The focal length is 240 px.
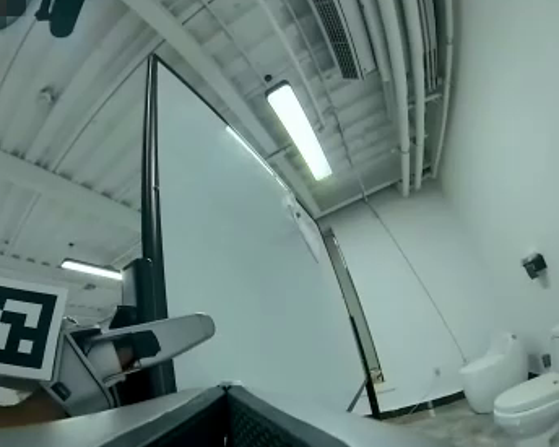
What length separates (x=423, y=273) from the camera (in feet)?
8.51

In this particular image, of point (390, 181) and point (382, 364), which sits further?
point (390, 181)

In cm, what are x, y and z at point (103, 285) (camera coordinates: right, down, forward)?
(-274.3, 89.6, 313.0)

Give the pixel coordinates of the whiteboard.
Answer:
(234, 216)

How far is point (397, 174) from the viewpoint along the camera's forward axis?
9.728ft

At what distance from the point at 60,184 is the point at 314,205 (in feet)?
8.71

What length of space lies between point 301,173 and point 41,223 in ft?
9.53

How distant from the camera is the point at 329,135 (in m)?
2.37

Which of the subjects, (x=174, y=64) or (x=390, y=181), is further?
(x=390, y=181)

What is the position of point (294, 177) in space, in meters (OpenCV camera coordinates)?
(0.156, -0.452, 2.490)

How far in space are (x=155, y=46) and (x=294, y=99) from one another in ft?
3.03

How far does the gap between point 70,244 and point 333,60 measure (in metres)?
3.33

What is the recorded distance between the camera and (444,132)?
222.9cm

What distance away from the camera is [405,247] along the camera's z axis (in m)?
2.78

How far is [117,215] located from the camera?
2145mm

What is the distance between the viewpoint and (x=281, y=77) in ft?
5.68

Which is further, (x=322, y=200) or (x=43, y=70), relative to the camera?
(x=322, y=200)

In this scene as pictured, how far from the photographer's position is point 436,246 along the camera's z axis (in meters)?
2.64
